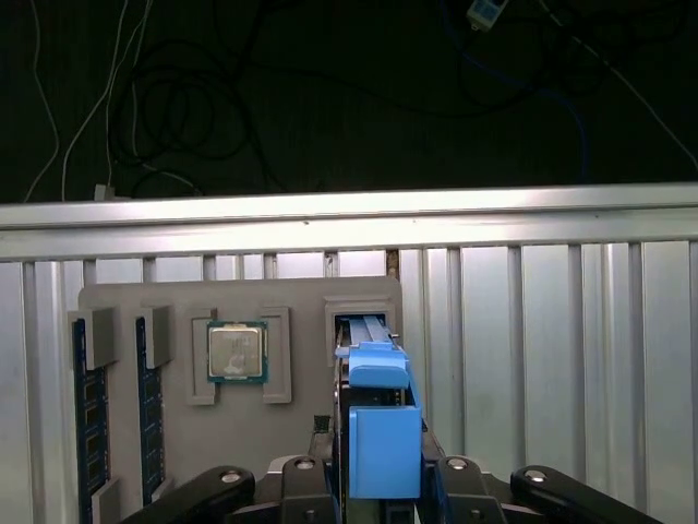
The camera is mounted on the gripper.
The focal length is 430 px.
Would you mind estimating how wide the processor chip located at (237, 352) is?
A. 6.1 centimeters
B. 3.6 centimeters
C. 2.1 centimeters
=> B. 3.6 centimeters
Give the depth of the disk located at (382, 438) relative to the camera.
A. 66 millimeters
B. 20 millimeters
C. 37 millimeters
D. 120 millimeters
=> D. 120 millimeters
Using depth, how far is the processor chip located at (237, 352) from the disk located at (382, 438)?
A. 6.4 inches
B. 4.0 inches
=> A. 6.4 inches
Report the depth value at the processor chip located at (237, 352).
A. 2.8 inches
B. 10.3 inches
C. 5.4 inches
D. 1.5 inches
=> B. 10.3 inches
